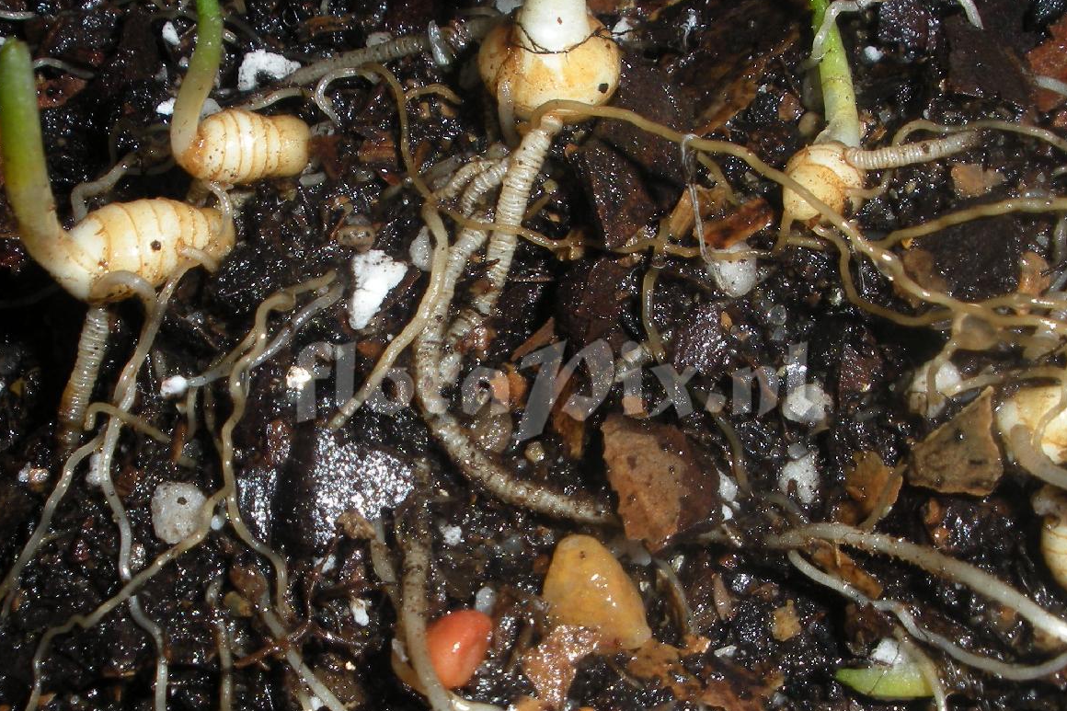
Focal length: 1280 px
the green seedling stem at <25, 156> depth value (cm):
5.7
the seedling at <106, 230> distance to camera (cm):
6.5
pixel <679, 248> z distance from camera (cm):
6.7
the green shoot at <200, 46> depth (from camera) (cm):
6.2
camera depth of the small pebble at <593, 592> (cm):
6.4
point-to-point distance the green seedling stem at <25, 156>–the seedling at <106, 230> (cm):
0.8
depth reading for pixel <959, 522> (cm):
6.6
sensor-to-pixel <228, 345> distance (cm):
6.9
